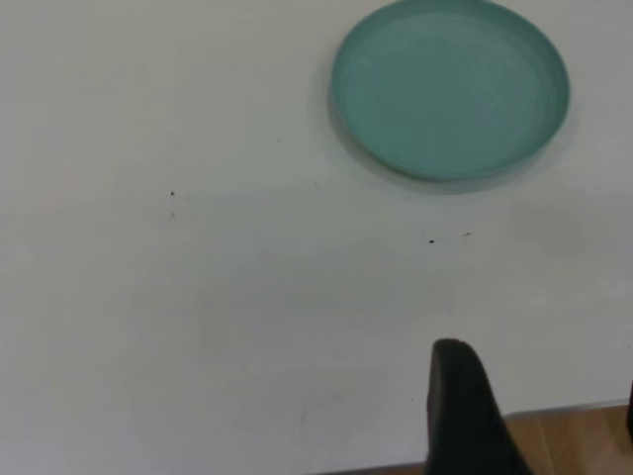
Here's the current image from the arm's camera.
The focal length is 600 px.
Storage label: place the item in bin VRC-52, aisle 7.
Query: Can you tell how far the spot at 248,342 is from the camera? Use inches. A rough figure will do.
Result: 17 inches
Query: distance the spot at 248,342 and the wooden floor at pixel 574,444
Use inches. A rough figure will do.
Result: 9 inches
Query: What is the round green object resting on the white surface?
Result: A green plate
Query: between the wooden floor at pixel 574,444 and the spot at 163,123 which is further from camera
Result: The spot at 163,123
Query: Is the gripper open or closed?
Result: The gripper is open.
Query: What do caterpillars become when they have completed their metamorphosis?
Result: Caterpillars become butterflies or moths.
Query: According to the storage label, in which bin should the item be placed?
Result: The item should be placed in bin VRC-52.
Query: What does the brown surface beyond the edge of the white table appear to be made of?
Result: Wood
